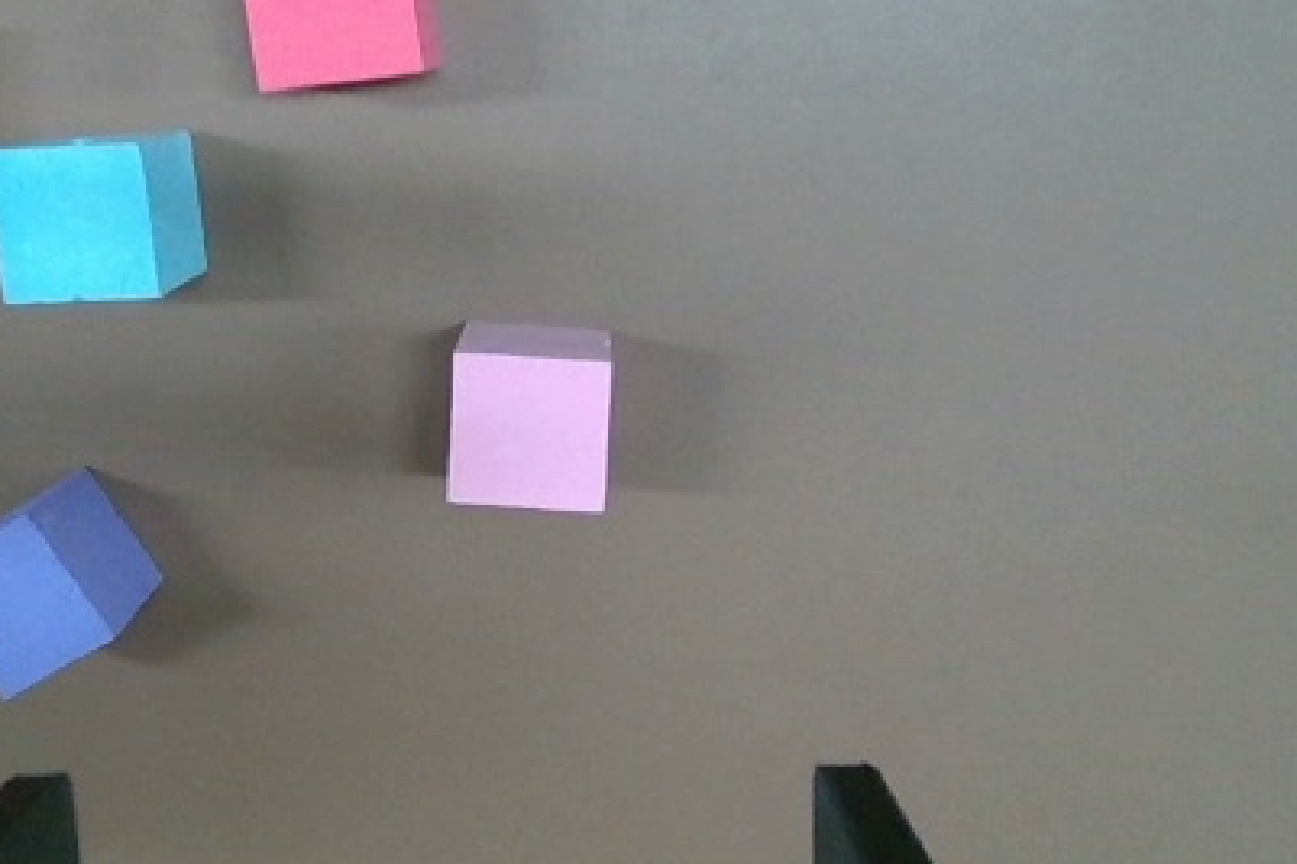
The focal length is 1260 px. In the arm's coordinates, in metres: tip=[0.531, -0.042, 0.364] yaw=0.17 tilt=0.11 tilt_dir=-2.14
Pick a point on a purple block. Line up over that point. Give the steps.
Purple block: pixel (528, 383)
Going straight down, the gripper lands at: (563, 300)
Gap right in the image ≈ -0.010 m
Gap up in the image ≈ -0.021 m
Image right, in the arm's axes = (cos(yaw), sin(yaw)) = (cos(0.17), sin(0.17)) = (0.986, 0.169)
Image up, in the arm's axes = (-sin(yaw), cos(yaw)) = (-0.169, 0.986)
Move = gap right × image right + gap up × image up = -0.010 × (0.986, 0.169) + (-0.021) × (-0.169, 0.986) = (-0.006, -0.022) m
Target = tip + move = (0.531, -0.042) + (-0.006, -0.022) = (0.525, -0.064) m
Distance to move = √((-0.006)² + (-0.022)²) = 0.023 m
Already lined up (within 0.02 m)? 0.023 ≥ 0.02, so no
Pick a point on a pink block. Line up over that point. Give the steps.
Pink block: pixel (341, 4)
Going straight down, the gripper lands at: (563, 300)
Gap right in the image ≈ -0.075 m
Gap up in the image ≈ 0.117 m
Image right, in the arm's axes = (cos(yaw), sin(yaw)) = (cos(0.17), sin(0.17)) = (0.986, 0.169)
Image up, in the arm's axes = (-sin(yaw), cos(yaw)) = (-0.169, 0.986)
Move = gap right × image right + gap up × image up = -0.075 × (0.986, 0.169) + 0.117 × (-0.169, 0.986) = (-0.094, 0.103) m
Target = tip + move = (0.531, -0.042) + (-0.094, 0.103) = (0.437, 0.061) m
Distance to move = √((-0.094)² + 0.103²) = 0.139 m
Already lined up (within 0.02 m)? 0.139 ≥ 0.02, so no
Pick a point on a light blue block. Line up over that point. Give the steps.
Light blue block: pixel (95, 215)
Going straight down, the gripper lands at: (563, 300)
Gap right in the image ≈ -0.171 m
Gap up in the image ≈ 0.044 m
Image right, in the arm's axes = (cos(yaw), sin(yaw)) = (cos(0.17), sin(0.17)) = (0.986, 0.169)
Image up, in the arm's axes = (-sin(yaw), cos(yaw)) = (-0.169, 0.986)
Move = gap right × image right + gap up × image up = -0.171 × (0.986, 0.169) + 0.044 × (-0.169, 0.986) = (-0.176, 0.014) m
Target = tip + move = (0.531, -0.042) + (-0.176, 0.014) = (0.355, -0.028) m
Distance to move = √((-0.176)² + 0.014²) = 0.177 m
Already lined up (within 0.02 m)? 0.177 ≥ 0.02, so no
